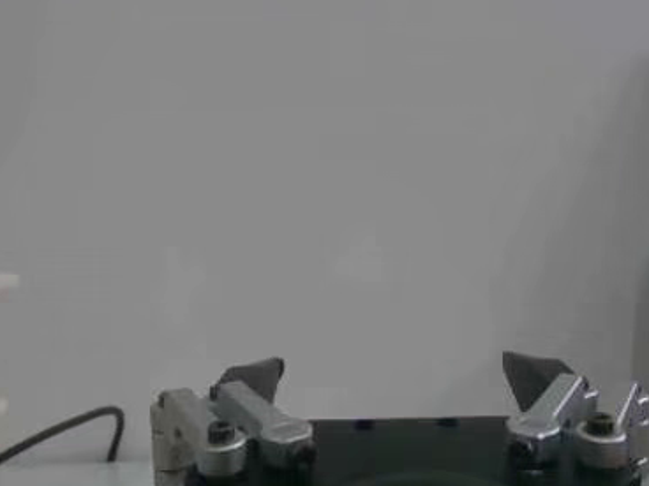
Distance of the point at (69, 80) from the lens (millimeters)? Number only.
572
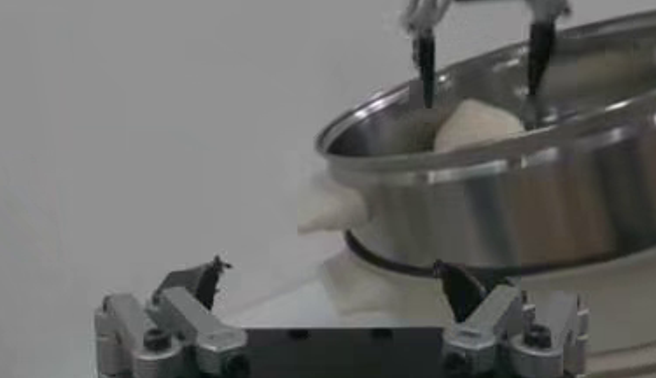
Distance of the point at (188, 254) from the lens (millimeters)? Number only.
692
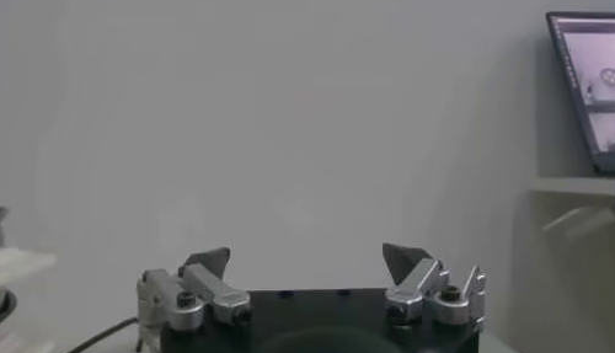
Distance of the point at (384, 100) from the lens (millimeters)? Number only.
589
